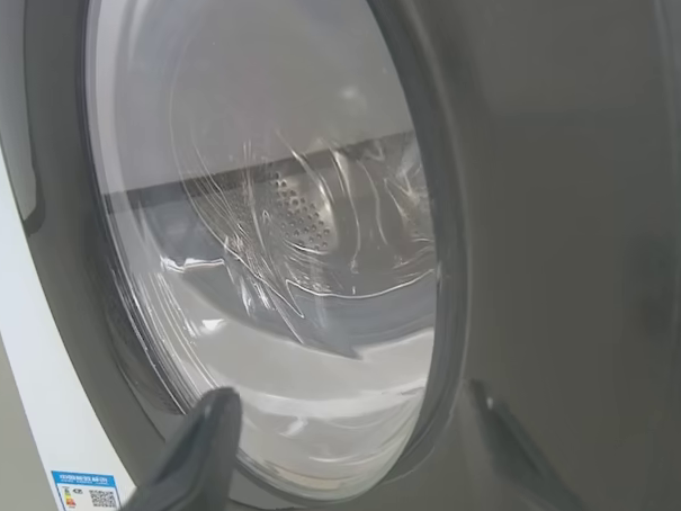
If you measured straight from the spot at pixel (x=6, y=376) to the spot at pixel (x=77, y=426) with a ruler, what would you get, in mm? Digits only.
466

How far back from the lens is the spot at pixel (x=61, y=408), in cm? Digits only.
51.6

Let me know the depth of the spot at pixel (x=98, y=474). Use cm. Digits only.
55.0

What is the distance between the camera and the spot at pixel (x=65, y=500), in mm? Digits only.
569

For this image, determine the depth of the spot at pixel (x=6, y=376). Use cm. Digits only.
89.1

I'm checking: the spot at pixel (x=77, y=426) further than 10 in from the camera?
Yes.

